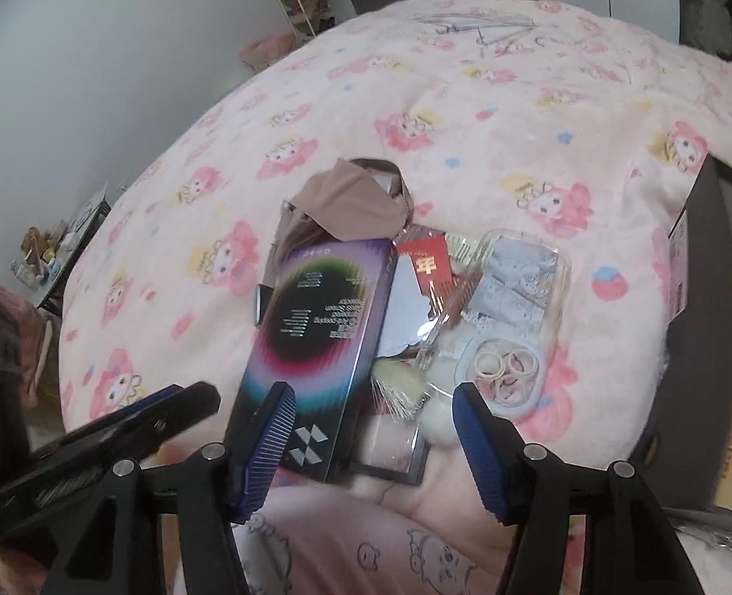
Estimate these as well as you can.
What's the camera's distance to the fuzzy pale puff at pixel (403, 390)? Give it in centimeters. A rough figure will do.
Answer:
The z-distance from the camera to the fuzzy pale puff at pixel (403, 390) is 20 cm.
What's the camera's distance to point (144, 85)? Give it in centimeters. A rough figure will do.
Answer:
The z-distance from the camera to point (144, 85) is 119 cm.
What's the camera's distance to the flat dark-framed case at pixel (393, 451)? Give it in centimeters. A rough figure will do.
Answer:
The z-distance from the camera to the flat dark-framed case at pixel (393, 451) is 20 cm.
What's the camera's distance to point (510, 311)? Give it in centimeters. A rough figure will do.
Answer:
The z-distance from the camera to point (510, 311) is 19 cm.
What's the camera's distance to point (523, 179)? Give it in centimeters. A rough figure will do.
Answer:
The z-distance from the camera to point (523, 179) is 29 cm.
